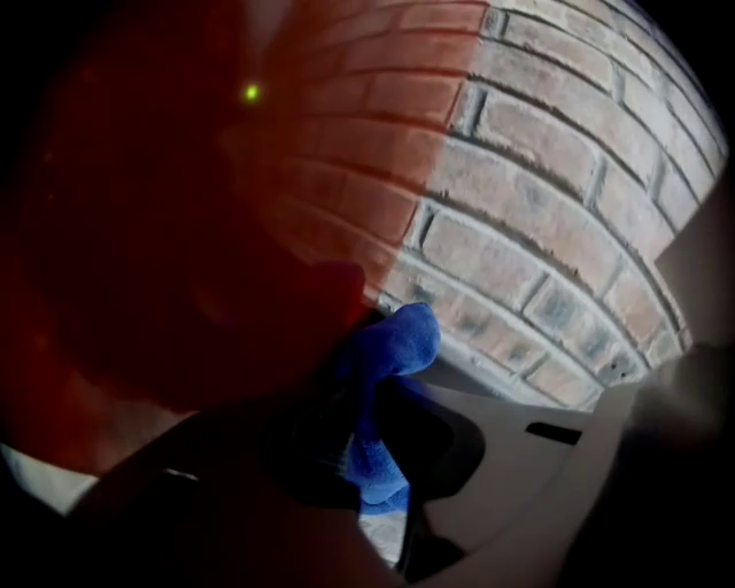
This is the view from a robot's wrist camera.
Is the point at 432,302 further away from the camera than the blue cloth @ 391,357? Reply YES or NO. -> YES
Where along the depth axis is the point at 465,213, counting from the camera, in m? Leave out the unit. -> 0.132
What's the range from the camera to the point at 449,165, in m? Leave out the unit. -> 0.122
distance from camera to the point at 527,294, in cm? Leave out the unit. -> 12.6
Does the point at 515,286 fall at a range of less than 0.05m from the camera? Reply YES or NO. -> NO
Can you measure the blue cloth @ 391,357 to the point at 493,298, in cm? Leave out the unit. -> 12.2
